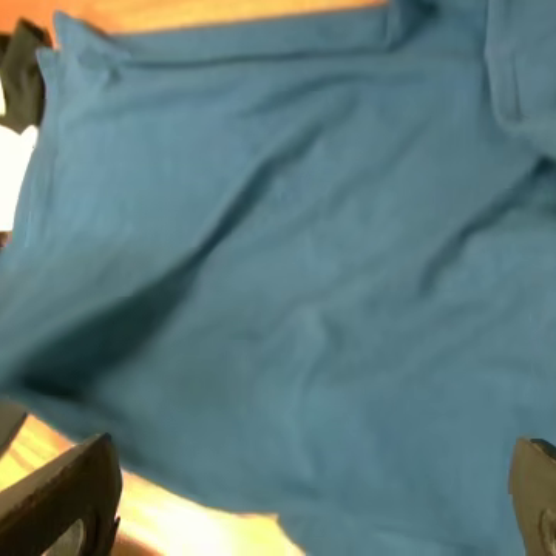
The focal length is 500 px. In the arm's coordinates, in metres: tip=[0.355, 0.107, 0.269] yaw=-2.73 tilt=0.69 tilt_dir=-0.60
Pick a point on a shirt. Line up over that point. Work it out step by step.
Shirt: pixel (346, 263)
Spot straight below the gripper: (487, 380)
Error right in the picture ≈ -0.106 m
Error up in the picture ≈ 0.090 m
Picture right, in the arm's axes = (cos(yaw), sin(yaw)) = (cos(-2.73), sin(-2.73)) = (-0.916, -0.400)
Picture up, in the arm's axes = (-sin(yaw), cos(yaw)) = (0.400, -0.916)
Move = error right · picture right + error up · picture up = -0.106 · (-0.916, -0.400) + 0.090 · (0.400, -0.916) = (0.133, -0.040) m
Target = tip + move = (0.355, 0.107) + (0.133, -0.040) = (0.488, 0.067) m
Length of the move = √(0.133² + (-0.040)²) = 0.139 m
Lined up to begin with (within 0.02 m)? 0.139 ≥ 0.02, so no
